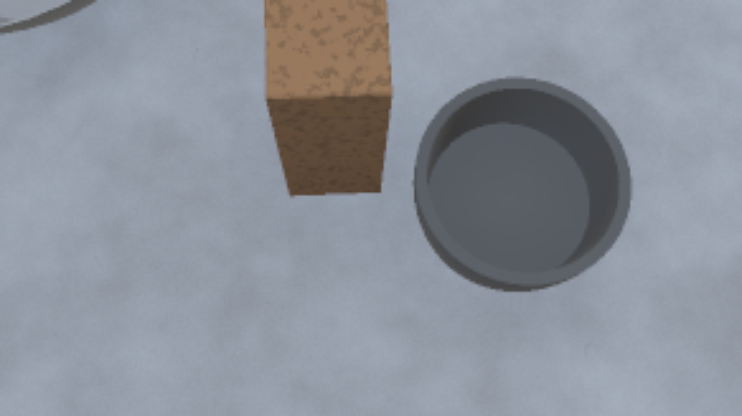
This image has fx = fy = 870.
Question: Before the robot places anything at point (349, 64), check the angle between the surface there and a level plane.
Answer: 0°

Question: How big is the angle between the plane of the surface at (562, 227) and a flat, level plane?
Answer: 0°

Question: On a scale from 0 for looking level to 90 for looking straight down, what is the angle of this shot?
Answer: 75°

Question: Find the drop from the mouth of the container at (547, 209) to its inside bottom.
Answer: 0.034m

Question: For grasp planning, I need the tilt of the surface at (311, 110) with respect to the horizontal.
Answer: 90°

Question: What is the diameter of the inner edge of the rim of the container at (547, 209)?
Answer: 0.077m

